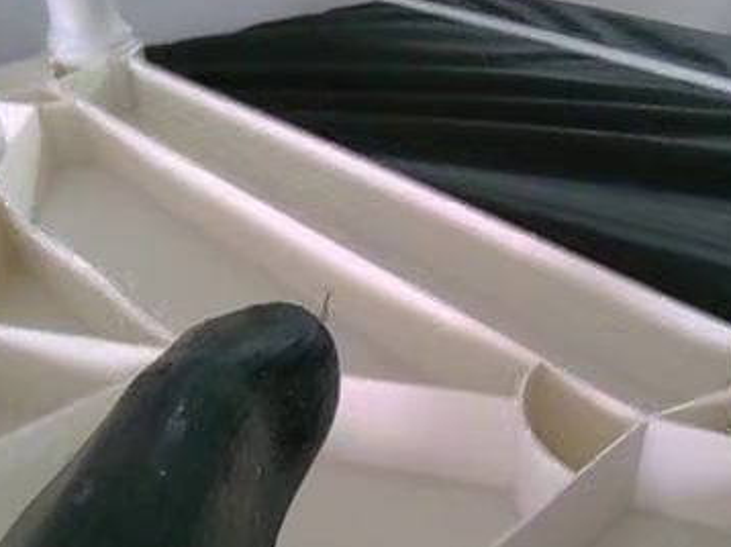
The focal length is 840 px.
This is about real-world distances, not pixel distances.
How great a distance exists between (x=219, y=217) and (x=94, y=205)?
57 millimetres

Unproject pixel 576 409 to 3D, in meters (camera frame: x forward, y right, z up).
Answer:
(0.224, 0.058, -0.037)

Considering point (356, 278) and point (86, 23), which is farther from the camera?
point (86, 23)

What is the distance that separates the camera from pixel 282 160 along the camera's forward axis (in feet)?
1.276

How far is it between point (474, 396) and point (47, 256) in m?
0.172

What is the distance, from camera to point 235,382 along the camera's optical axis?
0.258ft

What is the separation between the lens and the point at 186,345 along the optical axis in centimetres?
8.3

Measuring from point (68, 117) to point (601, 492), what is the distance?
32.7 centimetres

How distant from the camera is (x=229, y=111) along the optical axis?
16.55 inches

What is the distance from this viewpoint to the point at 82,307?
0.299 m

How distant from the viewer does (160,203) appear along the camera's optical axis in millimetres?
379

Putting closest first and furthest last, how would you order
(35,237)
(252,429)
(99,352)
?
(252,429) → (99,352) → (35,237)

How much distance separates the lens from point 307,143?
379mm

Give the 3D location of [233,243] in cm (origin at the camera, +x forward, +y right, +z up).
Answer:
(35.3, -5.3, 1.2)

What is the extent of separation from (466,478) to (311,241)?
0.119 m

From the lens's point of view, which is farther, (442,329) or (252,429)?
(442,329)

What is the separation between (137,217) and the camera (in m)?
0.369

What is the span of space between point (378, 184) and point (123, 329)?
11.8cm

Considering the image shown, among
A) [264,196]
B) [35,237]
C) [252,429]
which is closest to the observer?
[252,429]

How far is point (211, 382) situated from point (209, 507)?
0.013m

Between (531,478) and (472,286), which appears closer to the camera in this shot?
(531,478)

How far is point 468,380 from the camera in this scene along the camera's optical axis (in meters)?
0.254

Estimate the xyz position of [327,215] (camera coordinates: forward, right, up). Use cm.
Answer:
(36.7, -1.5, 2.5)
